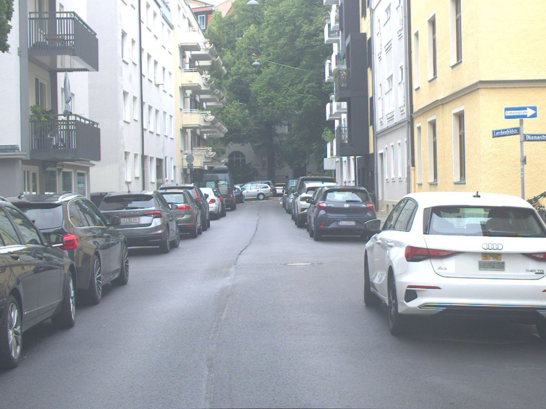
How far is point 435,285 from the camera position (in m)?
11.0

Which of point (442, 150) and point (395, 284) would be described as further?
point (442, 150)

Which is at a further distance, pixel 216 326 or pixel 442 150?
pixel 442 150

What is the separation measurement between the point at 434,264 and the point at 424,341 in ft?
2.50

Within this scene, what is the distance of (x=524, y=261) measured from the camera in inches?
435

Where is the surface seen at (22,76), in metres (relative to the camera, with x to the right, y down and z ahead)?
(-6.59, -3.33, 30.67)

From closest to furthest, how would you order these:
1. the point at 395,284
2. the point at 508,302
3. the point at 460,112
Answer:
the point at 508,302 → the point at 395,284 → the point at 460,112

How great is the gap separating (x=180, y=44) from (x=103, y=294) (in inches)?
2492

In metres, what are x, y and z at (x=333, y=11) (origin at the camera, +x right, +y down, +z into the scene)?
(4.13, -13.04, 79.56)

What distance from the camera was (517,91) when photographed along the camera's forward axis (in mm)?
29446

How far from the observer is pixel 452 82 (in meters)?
35.6

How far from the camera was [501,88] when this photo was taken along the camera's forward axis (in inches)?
1158

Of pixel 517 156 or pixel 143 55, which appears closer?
pixel 517 156

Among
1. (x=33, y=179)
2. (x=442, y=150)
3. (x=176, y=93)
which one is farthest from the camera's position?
(x=176, y=93)

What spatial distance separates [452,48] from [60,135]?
12007mm

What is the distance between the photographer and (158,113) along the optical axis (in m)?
63.3

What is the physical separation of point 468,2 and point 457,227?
23451 mm

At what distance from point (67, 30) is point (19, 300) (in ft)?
94.9

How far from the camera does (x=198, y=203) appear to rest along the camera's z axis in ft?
112

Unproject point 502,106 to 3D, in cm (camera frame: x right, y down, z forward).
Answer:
(578, -245, 2945)

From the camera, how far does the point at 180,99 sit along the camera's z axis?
7516 cm

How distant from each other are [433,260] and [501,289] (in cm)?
72

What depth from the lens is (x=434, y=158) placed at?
3934cm
